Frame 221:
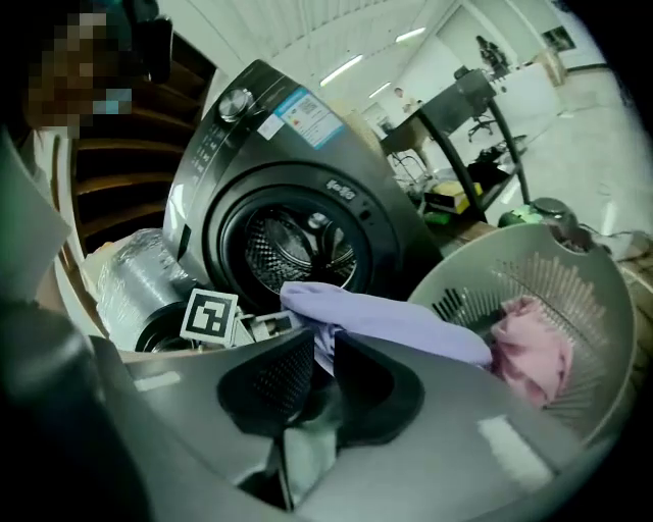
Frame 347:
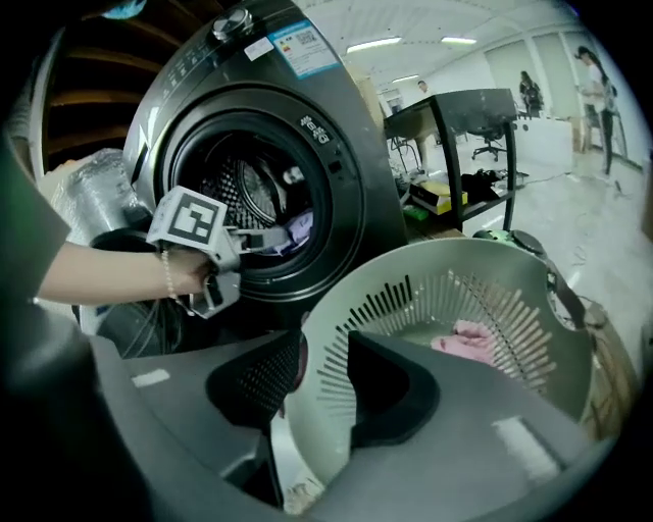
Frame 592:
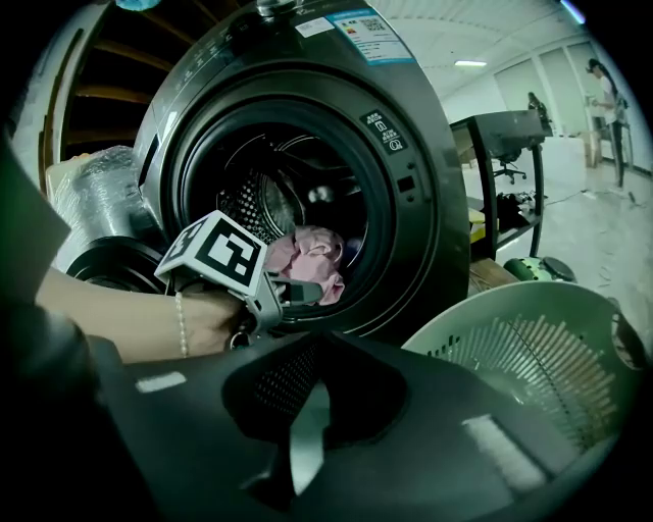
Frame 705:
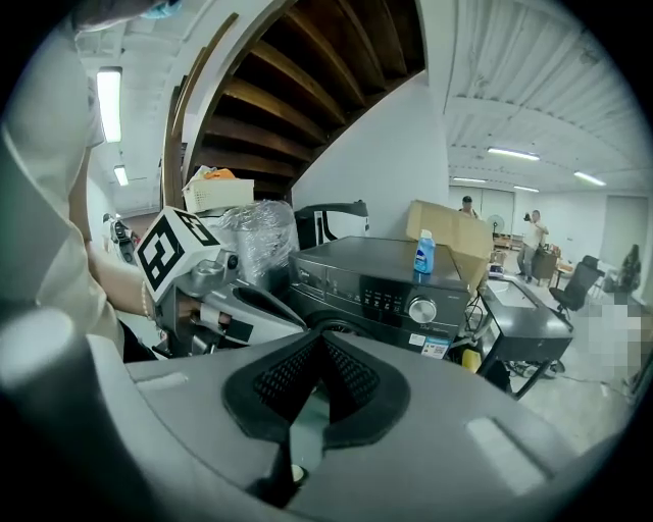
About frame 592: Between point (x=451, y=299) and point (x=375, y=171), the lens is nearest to point (x=375, y=171).
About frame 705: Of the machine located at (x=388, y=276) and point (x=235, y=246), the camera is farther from point (x=235, y=246).
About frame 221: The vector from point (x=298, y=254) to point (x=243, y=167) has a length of 61.2 cm.
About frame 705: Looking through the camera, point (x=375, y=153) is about 119.4 cm away.
